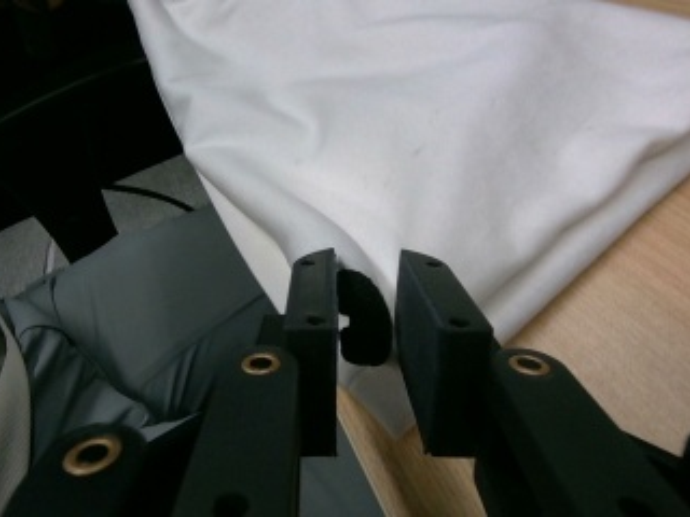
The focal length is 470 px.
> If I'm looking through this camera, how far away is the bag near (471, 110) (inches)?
6.6
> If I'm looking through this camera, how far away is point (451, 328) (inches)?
2.8
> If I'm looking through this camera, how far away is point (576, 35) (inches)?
7.2
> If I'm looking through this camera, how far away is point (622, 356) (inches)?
4.4
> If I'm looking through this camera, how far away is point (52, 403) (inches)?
11.3
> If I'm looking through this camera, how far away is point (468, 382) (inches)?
2.9
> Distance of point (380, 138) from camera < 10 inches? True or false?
true
